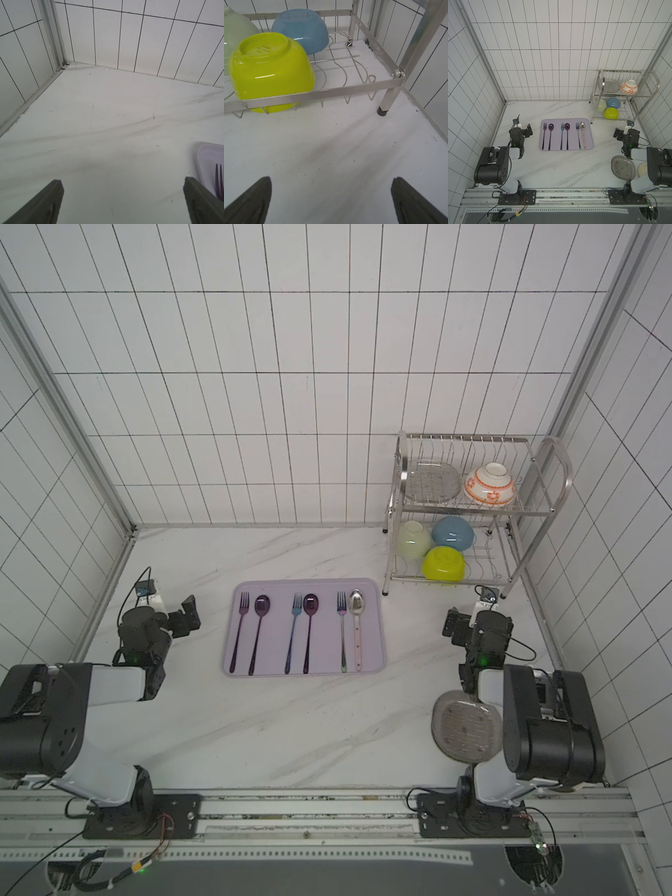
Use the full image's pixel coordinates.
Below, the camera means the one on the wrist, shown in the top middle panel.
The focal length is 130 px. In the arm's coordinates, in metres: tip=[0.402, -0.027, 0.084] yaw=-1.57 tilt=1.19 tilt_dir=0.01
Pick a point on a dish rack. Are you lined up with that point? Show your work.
Dish rack: pixel (322, 93)
Spot straight below the gripper: (333, 200)
Error right in the picture ≈ -0.013 m
Error up in the picture ≈ 0.082 m
Picture right, in the arm's axes = (cos(yaw), sin(yaw)) = (cos(-1.57), sin(-1.57)) = (0.001, -1.000)
Picture up, in the arm's axes = (-sin(yaw), cos(yaw)) = (1.000, 0.001)
Move = error right × picture right + error up × picture up = -0.013 × (0.001, -1.000) + 0.082 × (1.000, 0.001) = (0.082, 0.013) m
Target = tip + move = (0.402, -0.027) + (0.082, 0.013) = (0.484, -0.014) m
Length of the move = √(0.082² + 0.013²) = 0.083 m
Lined up (within 0.02 m)? 0.083 ≥ 0.02, so no
